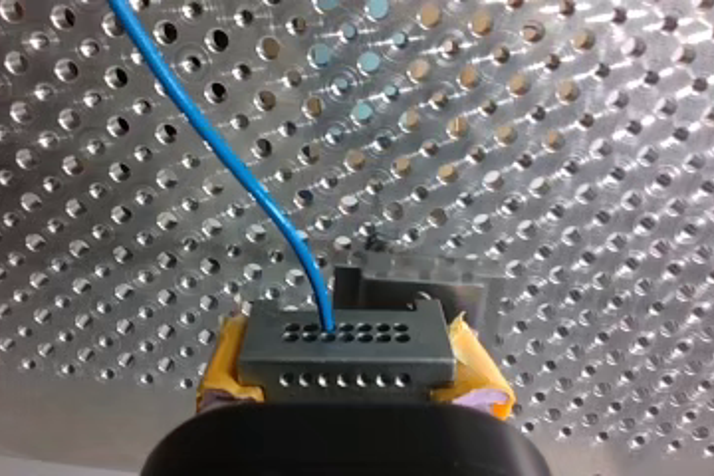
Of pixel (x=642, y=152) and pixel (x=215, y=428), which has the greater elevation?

pixel (x=215, y=428)

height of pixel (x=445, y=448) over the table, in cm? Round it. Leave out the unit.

19

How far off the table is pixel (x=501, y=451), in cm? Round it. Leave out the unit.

19

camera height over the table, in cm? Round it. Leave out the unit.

25

